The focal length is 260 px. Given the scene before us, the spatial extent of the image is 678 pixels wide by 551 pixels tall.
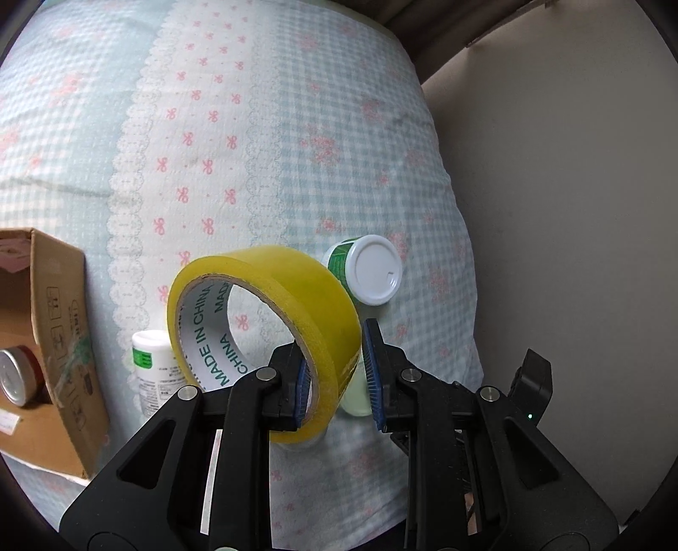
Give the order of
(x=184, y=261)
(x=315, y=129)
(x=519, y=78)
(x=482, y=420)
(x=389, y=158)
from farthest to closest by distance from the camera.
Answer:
(x=519, y=78), (x=389, y=158), (x=315, y=129), (x=184, y=261), (x=482, y=420)

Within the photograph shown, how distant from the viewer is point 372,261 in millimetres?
250

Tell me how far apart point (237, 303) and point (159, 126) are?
0.660 ft

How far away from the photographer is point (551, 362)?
0.396 m

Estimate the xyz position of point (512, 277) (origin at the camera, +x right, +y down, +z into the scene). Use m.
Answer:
(0.387, 0.041, 0.491)

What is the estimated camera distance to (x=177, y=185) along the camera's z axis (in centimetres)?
20.6

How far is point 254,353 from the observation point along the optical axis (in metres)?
0.231

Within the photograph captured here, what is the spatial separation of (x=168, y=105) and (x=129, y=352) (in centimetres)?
25.1

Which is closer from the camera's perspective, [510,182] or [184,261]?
[184,261]

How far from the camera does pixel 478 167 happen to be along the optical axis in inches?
21.26

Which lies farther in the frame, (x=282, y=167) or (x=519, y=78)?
(x=519, y=78)

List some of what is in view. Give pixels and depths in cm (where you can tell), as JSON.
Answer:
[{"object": "beige wall", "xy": [572, 212]}, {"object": "yellow tape roll", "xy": [271, 322], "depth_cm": 24.3}, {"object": "open cardboard box", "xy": [55, 339]}, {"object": "red-rimmed tin", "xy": [15, 377]}, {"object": "checked bedspread", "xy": [297, 148], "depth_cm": 27.7}]

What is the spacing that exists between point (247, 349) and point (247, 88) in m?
0.292

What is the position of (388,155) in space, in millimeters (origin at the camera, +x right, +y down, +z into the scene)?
(71, -148, 349)

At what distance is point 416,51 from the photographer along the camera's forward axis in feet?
1.719

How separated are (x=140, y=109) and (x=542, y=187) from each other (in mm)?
680

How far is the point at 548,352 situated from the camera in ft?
1.336

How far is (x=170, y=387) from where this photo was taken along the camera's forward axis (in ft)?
0.498
